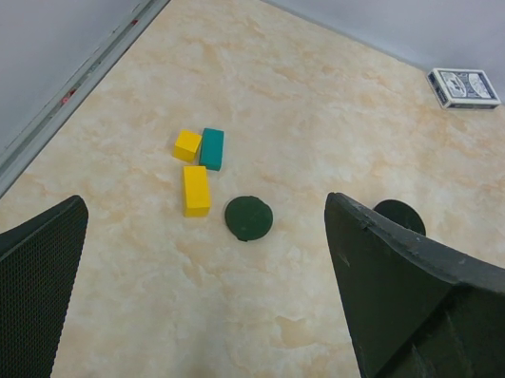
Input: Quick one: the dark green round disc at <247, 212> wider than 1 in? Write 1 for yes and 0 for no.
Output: 1
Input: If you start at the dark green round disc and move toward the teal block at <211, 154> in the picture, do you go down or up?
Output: Up.
